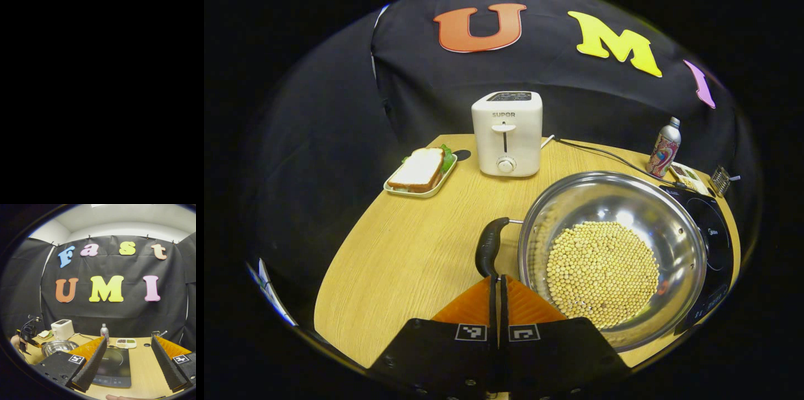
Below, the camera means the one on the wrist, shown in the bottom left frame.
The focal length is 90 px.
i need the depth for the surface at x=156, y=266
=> Its depth is about 75.3 cm.
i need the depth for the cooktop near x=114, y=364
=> Its depth is about 32.9 cm.
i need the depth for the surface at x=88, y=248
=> Its depth is about 96.2 cm.
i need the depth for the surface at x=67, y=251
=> Its depth is about 101.3 cm.
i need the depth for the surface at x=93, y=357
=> Its depth is about 8.8 cm.
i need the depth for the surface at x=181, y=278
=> Its depth is about 61.1 cm.
